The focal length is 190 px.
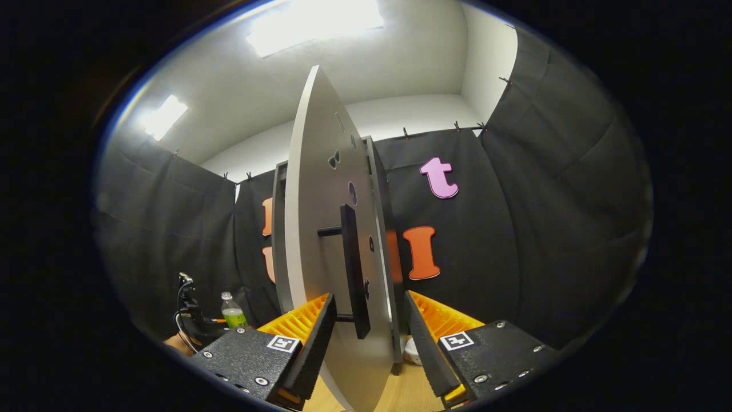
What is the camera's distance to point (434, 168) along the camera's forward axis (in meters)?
0.828

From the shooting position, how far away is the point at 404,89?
154.3cm

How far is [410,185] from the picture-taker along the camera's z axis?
0.846 metres

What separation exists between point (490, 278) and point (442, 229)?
1.124 ft

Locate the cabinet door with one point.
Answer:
(318,229)

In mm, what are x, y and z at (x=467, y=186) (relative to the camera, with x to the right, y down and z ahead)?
(465, -128, 754)

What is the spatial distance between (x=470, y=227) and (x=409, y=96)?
1.749 meters

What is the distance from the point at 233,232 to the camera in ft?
3.323

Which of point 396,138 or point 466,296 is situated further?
point 396,138

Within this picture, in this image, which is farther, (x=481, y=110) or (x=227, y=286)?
(x=481, y=110)

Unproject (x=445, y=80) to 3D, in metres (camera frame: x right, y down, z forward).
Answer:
(0.815, -1.546, 1.312)

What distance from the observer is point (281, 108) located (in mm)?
1598

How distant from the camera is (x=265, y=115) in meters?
1.641

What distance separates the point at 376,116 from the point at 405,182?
1209mm

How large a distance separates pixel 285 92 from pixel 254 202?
1.338 meters

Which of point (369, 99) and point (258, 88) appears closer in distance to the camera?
point (258, 88)

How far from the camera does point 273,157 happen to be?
165.4 cm

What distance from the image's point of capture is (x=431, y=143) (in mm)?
881
